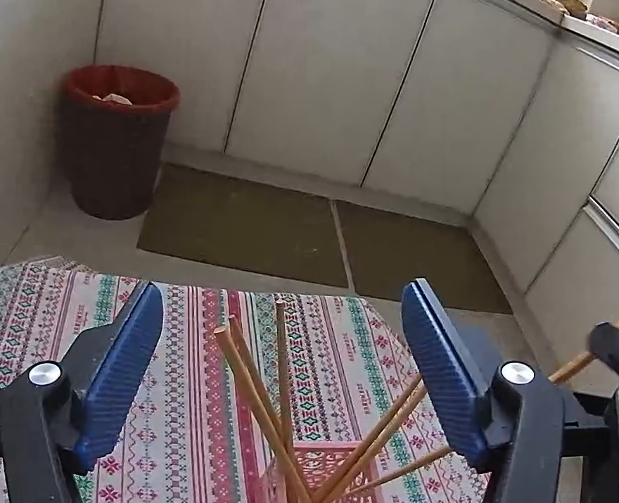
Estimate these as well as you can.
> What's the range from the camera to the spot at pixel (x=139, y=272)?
864 mm.
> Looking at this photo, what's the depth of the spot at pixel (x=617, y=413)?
72 mm.
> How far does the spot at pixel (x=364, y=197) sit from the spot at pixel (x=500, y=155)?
447 mm.
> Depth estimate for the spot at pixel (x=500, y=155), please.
1227 mm.
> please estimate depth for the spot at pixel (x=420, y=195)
1309 mm.
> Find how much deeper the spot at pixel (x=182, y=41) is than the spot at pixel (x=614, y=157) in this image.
146 mm.
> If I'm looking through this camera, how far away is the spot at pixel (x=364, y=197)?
1303 mm.
